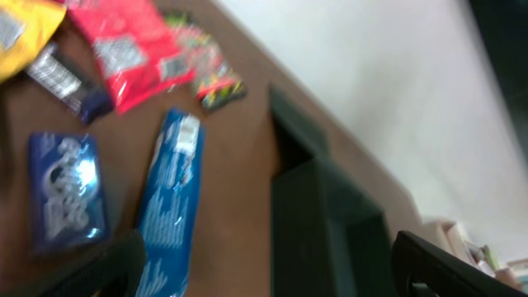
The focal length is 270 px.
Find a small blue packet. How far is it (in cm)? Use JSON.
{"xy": [169, 203], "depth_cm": 20.6}
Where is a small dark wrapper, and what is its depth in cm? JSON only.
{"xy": [54, 71], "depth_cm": 20.6}
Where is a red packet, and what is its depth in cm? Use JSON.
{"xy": [121, 25], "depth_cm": 25.5}
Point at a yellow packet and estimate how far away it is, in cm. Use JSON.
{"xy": [31, 17], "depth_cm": 18.8}
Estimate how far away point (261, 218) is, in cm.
33.6
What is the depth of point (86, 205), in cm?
17.6
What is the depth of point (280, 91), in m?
0.566
